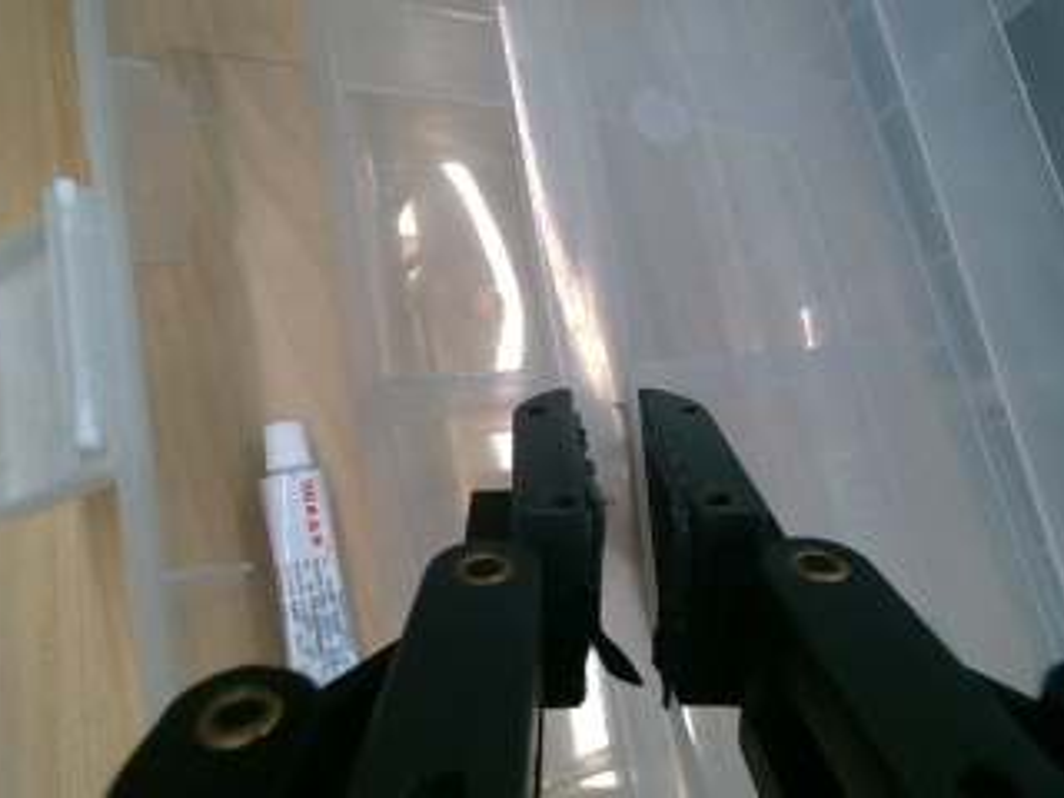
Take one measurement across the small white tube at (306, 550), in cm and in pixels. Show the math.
True size: about 2.0 cm
Edge pixels: (273, 556), (338, 545)
Size in pixels = sqrt((338 - 273)^2 + (556 - 545)^2) = 66 px
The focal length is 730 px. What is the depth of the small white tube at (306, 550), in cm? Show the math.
Distance from the camera = focal length * true size / size in pixels = 730 * 2.0 / 66 = 22.1 cm
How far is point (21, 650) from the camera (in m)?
0.208
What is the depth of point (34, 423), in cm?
16.9
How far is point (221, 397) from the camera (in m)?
0.253
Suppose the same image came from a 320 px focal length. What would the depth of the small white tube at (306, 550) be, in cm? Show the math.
Distance from the camera = focal length * true size / size in pixels = 320 * 2.0 / 66 = 9.7 cm
